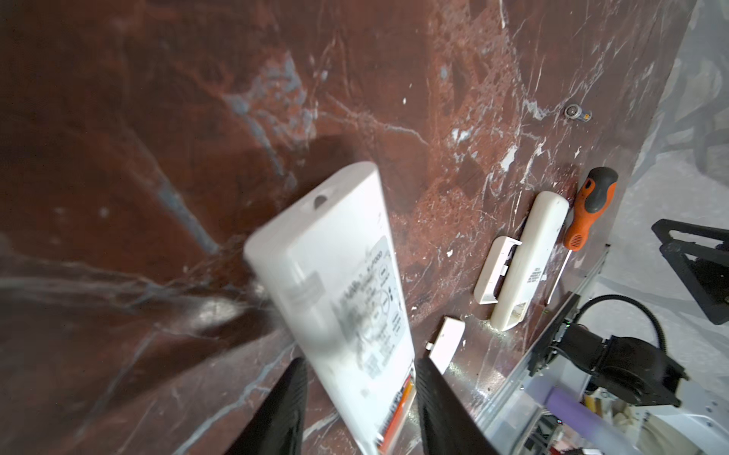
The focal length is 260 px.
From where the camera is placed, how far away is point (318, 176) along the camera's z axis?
97mm

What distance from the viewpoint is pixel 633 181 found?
0.575 metres

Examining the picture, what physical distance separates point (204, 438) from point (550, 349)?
567mm

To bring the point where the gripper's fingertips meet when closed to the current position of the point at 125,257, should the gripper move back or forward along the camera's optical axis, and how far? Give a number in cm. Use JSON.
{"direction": "back", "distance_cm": 2.5}

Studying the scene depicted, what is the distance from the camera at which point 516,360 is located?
39.3 cm

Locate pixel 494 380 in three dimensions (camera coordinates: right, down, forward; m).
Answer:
(0.179, 0.197, 0.349)

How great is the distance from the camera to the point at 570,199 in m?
0.317

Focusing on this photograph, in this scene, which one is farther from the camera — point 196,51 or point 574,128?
point 574,128

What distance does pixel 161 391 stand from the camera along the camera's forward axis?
0.085 metres

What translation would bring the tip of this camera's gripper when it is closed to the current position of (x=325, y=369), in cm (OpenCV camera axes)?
(-1.3, 0.0, 0.3)

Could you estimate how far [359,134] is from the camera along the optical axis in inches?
4.02

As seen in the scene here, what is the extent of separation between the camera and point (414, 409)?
0.708 feet

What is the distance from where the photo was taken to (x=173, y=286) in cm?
7.8

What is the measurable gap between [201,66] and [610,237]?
2.899 ft

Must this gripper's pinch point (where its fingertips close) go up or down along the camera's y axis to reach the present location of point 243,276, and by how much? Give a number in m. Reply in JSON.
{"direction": "up", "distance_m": 0.034}

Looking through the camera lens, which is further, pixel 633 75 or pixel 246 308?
pixel 633 75

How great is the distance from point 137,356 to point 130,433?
0.091ft

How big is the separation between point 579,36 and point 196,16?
25.7 centimetres

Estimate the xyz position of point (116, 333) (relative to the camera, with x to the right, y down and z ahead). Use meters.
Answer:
(-0.070, 0.028, 0.073)

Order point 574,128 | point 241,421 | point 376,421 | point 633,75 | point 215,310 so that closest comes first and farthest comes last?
point 215,310, point 241,421, point 376,421, point 574,128, point 633,75

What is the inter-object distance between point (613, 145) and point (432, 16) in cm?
42.1

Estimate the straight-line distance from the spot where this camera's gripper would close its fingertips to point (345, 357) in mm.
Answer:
9

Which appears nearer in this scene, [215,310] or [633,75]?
[215,310]

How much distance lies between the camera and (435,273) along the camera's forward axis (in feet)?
0.559

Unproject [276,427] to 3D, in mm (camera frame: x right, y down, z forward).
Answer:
(-22, 47, 64)

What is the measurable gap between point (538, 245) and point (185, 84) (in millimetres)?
271

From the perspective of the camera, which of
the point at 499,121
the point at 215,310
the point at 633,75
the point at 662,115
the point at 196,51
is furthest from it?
the point at 662,115
